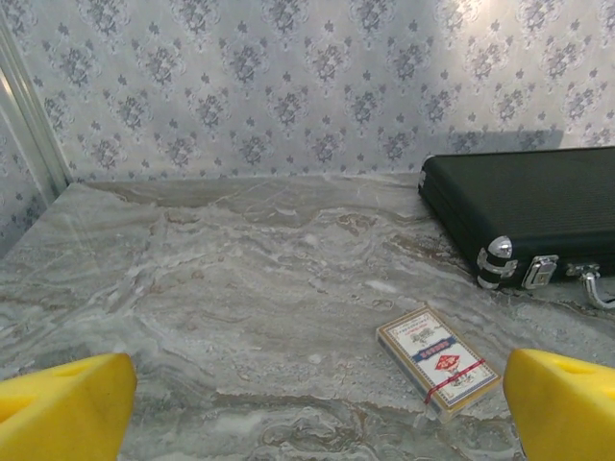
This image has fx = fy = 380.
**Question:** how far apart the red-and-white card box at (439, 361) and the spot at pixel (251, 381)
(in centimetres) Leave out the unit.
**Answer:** 15.6

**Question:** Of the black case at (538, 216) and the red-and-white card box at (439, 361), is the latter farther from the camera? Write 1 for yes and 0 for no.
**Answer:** 0

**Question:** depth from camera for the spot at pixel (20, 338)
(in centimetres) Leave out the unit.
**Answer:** 34.7

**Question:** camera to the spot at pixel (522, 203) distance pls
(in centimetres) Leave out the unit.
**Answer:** 41.4

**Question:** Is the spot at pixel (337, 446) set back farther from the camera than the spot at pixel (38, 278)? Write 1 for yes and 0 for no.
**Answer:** 0

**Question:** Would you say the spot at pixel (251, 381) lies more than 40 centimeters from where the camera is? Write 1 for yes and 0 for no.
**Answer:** 0

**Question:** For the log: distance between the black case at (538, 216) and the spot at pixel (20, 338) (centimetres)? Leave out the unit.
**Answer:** 52.4

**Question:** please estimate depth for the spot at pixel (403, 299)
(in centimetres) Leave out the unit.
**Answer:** 38.8

